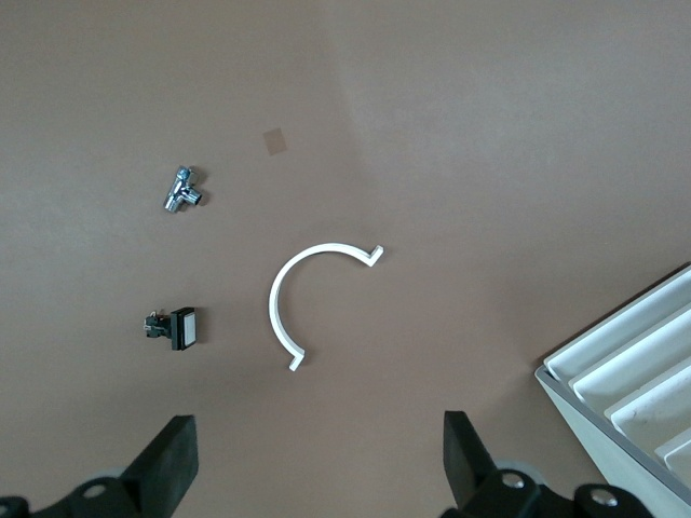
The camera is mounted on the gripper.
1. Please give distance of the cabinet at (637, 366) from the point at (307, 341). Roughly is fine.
40cm.
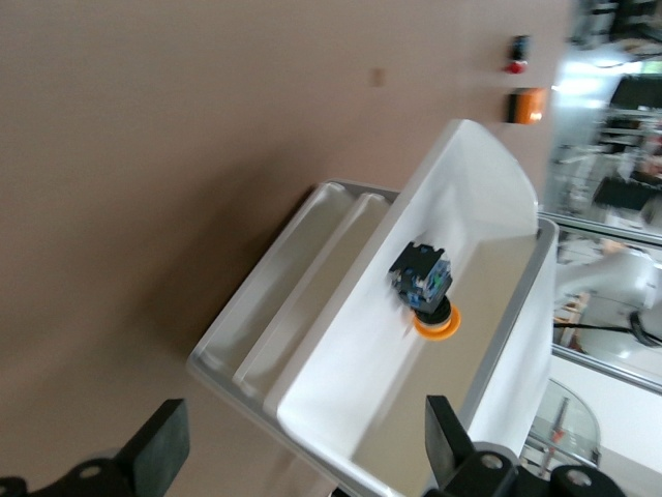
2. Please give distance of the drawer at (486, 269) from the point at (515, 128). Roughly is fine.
83cm.
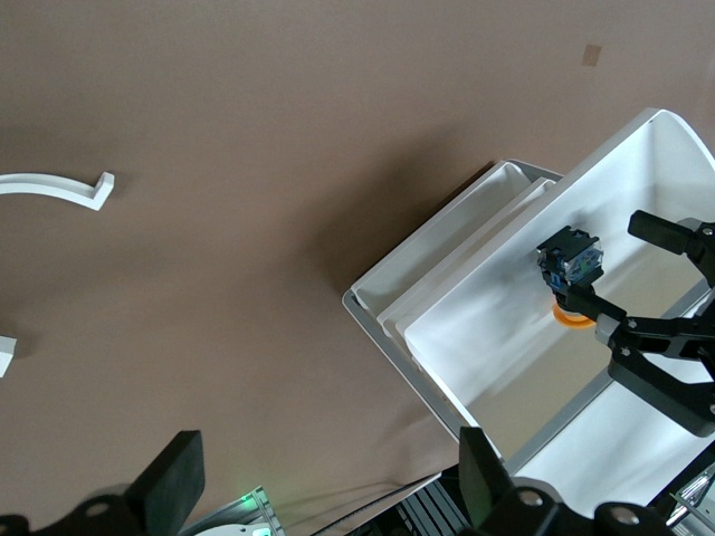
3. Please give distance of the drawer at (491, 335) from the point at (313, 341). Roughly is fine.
25cm.
